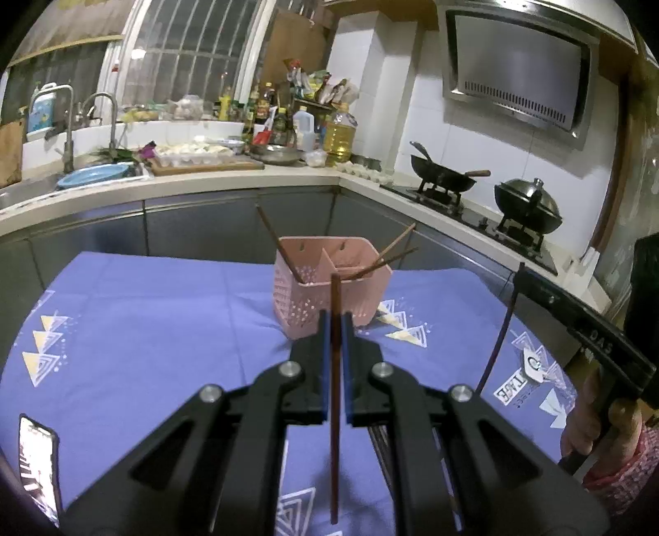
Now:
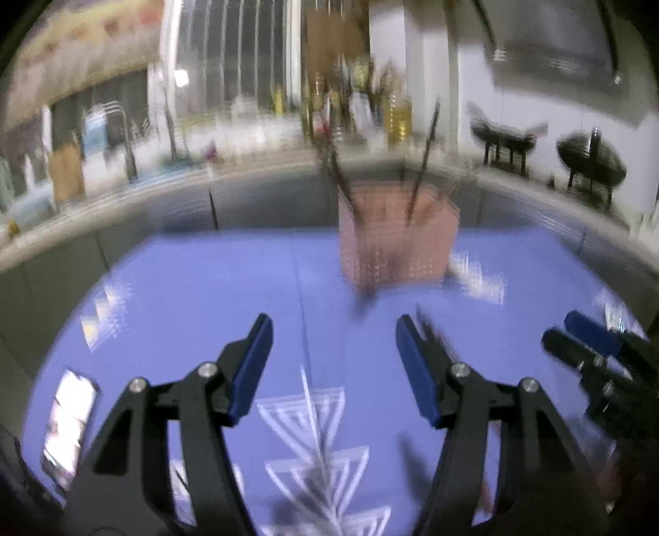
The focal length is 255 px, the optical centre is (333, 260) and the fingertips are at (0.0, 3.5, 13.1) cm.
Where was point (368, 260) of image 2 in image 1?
[299, 306]
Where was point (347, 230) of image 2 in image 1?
[281, 273]
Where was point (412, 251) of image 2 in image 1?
[342, 300]
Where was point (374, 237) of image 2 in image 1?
[306, 288]
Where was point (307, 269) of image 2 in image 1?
[239, 303]
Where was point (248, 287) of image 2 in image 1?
[182, 321]
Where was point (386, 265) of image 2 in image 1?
[316, 310]
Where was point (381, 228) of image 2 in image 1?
[313, 280]
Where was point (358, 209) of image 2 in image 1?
[294, 265]
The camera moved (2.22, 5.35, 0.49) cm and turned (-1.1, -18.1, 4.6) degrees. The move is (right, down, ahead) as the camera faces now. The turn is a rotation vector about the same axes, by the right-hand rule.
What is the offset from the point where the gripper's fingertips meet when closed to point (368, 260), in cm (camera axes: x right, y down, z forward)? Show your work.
Match in image 1: (299, 306)
Lens distortion: small
Without the rotation = (299, 306) rotated by (1.1, 18.1, -4.6) degrees = (384, 301)
Parallax in y = 301 - 260 = 41 px
Pixels from centre = 301 - 260 = 41 px
Depth = (focal length · move down - pixels from centre · move ahead) / parallax = (255 · 5.35 - 41 · 0.49) / 41 = (1364.25 - 20.09) / 41 = 1344.16 / 41 = 32.8 cm
Right of the camera = (x - centre x) · depth / focal length = (368 - 333) · 32.8 / 255 = 4.5 cm
Down from the camera = (y - centre y) · depth / focal length = (260 - 260) · 32.8 / 255 = 0.0 cm
Offset = (right, down, depth) - fingertips = (4.5, 0.0, 32.8) - (0.0, 3.5, 13.1) = (4.5, -3.5, 19.7) cm
Is that point where the fingertips would close? no
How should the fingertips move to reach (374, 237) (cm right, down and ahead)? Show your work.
Match in image 1: (306, 288)
Lens distortion: small
Without the rotation = (306, 288) rotated by (1.1, 18.1, -4.6) degrees = (390, 282)
Parallax in y = 282 - 237 = 45 px
Pixels from centre = 282 - 260 = 22 px
Depth = (focal length · move down - pixels from centre · move ahead) / parallax = (255 · 5.35 - 22 · 0.49) / 45 = (1364.25 - 10.78) / 45 = 1353.47 / 45 = 30.1 cm
Right of the camera = (x - centre x) · depth / focal length = (374 - 333) · 30.1 / 255 = 4.8 cm
Down from the camera = (y - centre y) · depth / focal length = (237 - 260) · 30.1 / 255 = -2.7 cm
Offset = (right, down, depth) - fingertips = (4.8, -2.7, 30.1) - (0.0, 3.5, 13.1) = (4.8, -6.2, 17.0) cm
Is that point where the fingertips would close? no
